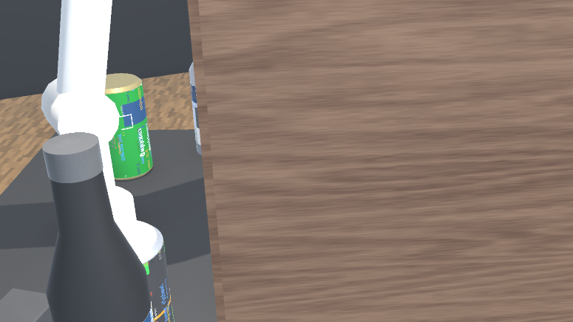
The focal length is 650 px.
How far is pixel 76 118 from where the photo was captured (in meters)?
0.62

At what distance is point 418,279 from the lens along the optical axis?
261 mm

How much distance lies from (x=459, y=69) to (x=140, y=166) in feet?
2.10

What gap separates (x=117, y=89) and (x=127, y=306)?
43.2cm

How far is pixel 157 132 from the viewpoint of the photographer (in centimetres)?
94.9

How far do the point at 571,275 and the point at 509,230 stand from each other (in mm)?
38

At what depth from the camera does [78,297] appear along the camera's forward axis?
0.37 meters

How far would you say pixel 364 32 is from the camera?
0.702 feet

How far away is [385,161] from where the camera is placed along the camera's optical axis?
236 mm

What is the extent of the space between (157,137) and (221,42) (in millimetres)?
740

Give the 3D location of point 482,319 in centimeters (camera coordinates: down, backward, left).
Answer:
(6.7, -27.3, -8.3)

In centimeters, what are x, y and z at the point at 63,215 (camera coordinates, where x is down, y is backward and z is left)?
(3.0, -35.8, 12.4)

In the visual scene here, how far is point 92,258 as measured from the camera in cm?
36.5

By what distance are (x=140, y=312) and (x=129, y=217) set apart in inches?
12.40

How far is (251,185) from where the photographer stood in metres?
0.23

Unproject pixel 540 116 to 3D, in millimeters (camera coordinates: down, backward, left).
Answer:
(-16, -234, -91)

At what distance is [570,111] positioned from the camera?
23.4 cm
